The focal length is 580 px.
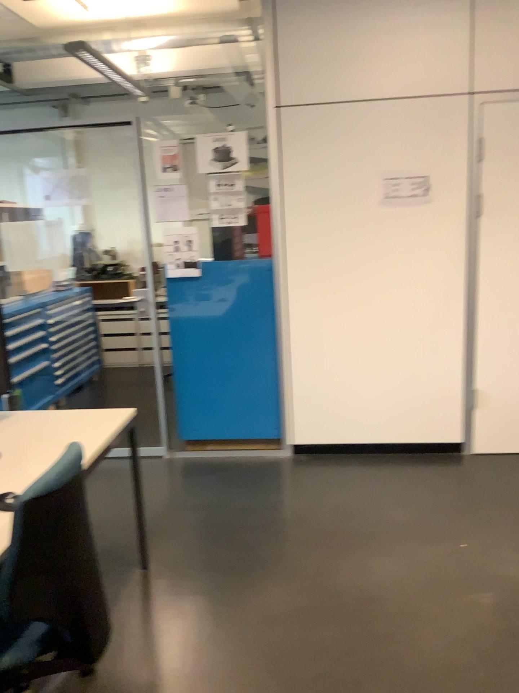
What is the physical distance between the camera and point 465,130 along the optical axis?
319cm

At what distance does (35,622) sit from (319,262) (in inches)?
97.0

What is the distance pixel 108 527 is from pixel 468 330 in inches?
90.1

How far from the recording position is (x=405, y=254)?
337cm

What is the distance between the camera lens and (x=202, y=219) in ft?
11.2

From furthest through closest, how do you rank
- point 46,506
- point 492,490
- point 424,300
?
point 424,300 → point 492,490 → point 46,506

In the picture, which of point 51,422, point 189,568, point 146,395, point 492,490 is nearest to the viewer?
point 51,422

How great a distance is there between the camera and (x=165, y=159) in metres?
3.36

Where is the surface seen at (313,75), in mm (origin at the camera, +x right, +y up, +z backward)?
(293, 1485, -3199)

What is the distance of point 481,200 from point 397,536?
1.90 meters

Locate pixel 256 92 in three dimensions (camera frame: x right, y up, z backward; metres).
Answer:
(-0.02, 1.66, -3.81)

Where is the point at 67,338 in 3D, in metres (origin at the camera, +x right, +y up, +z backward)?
(-1.65, 0.05, -4.94)

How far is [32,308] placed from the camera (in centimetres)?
455

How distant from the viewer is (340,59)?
3.17 metres

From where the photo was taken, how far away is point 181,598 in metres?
2.31

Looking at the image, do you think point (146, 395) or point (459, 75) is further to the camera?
point (146, 395)

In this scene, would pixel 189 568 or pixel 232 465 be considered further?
pixel 232 465

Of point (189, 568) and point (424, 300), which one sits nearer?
point (189, 568)

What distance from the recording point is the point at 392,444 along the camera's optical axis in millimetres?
3658

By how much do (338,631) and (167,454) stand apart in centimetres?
192

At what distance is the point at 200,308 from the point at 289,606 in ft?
6.19

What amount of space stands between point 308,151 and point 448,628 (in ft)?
8.10

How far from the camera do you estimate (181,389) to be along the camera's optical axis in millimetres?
3691
